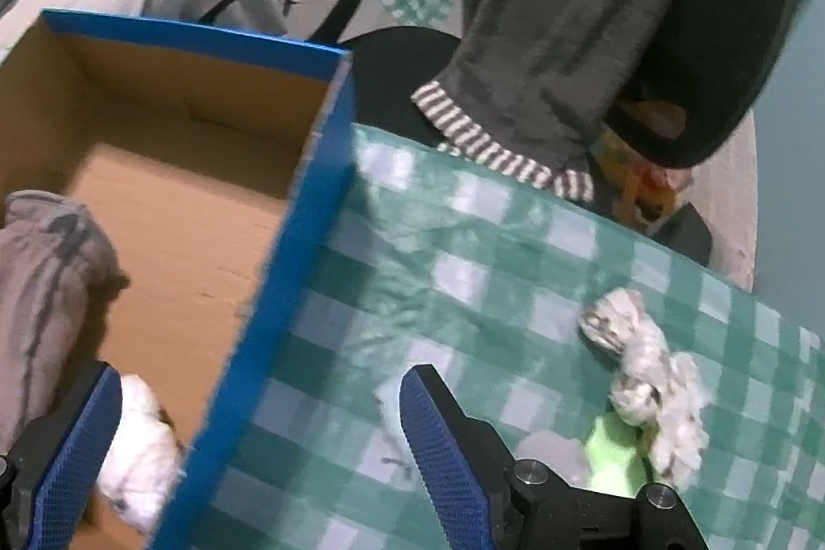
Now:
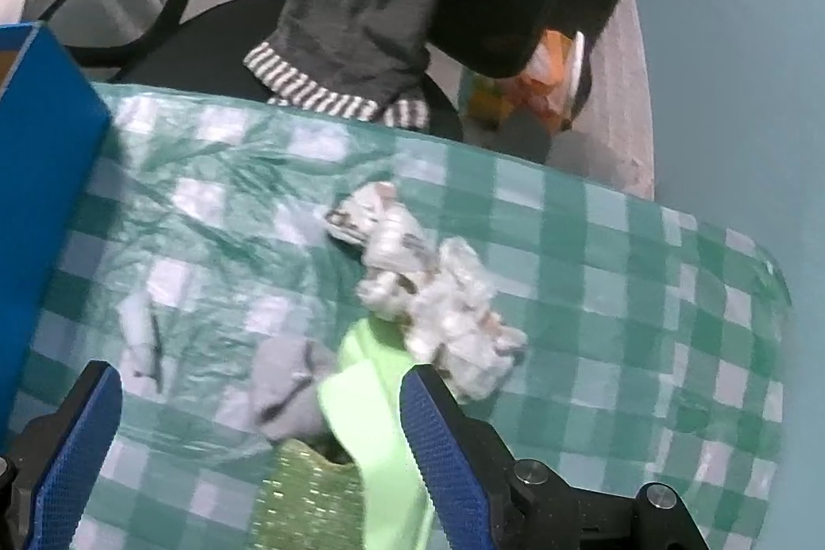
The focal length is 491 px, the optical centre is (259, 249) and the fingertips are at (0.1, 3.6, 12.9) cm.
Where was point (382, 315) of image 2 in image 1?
[629, 420]
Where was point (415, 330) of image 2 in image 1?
[659, 438]
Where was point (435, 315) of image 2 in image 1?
[674, 424]
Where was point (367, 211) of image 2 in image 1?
[625, 320]
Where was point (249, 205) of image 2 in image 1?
[507, 292]
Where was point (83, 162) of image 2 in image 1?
[328, 211]
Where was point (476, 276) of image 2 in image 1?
[697, 389]
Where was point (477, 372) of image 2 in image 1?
[689, 473]
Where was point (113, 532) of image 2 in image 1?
out of view
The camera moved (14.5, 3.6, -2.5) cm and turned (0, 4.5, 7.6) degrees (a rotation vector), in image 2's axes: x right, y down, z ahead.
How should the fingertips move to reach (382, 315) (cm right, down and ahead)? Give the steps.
Match in image 1: (629, 420)
Lens distortion: too large to triangulate
Estimated depth ≈ 25.5 cm
Right of the camera ≈ 6.6 cm
Down from the camera ≈ 3.5 cm
From the fingertips = (right, down, depth) - fingertips = (6.6, 3.5, 25.5) - (0.1, 3.6, 12.9) = (6.5, -0.1, 12.6) cm
Between the fingers? no
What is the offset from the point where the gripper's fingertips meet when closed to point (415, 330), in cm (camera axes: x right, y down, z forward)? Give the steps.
Match in image 1: (659, 438)
Lens distortion: too large to triangulate
Estimated depth ≈ 23.6 cm
Right of the camera ≈ 7.9 cm
Down from the camera ≈ 4.1 cm
From the fingertips = (right, down, depth) - fingertips = (7.9, 4.1, 23.6) - (0.1, 3.6, 12.9) = (7.8, 0.5, 10.7) cm
Between the fingers? no
